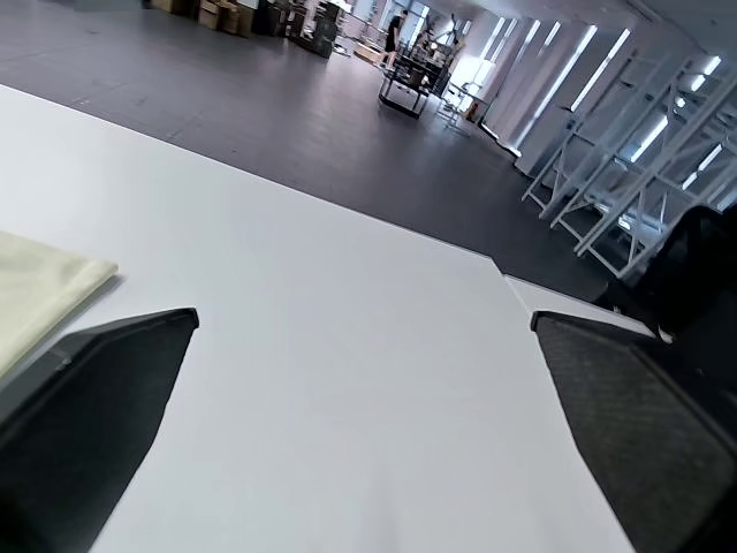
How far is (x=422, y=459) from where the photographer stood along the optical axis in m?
0.25

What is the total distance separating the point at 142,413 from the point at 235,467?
0.457ft

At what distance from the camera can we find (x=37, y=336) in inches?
7.85

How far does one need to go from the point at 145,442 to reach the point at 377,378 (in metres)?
0.22

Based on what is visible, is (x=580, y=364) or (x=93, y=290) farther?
(x=93, y=290)

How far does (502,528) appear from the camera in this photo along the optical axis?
0.23 meters

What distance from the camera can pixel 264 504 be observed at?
18.6cm

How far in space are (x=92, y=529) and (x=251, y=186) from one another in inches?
17.04

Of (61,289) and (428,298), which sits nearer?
(61,289)

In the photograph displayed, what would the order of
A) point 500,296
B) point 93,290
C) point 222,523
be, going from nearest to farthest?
1. point 222,523
2. point 93,290
3. point 500,296

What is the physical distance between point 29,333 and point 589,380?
0.27m

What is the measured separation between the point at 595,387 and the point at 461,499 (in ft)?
0.67

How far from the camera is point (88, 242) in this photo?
0.877ft

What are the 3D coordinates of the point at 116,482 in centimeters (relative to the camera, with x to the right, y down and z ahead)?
(-4.8, 3.5, 6.6)

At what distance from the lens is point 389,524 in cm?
20.5

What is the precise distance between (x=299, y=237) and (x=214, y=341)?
0.18 meters

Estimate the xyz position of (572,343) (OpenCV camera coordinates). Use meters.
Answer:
(0.047, 0.011, 0.081)

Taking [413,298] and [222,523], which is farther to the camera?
[413,298]

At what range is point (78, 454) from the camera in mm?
56

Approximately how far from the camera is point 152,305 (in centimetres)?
24.8

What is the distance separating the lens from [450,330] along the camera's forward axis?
0.39 metres

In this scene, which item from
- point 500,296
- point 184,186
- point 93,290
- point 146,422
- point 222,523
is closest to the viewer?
point 146,422

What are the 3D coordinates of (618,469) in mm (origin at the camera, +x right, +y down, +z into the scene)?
(47, 33, 66)
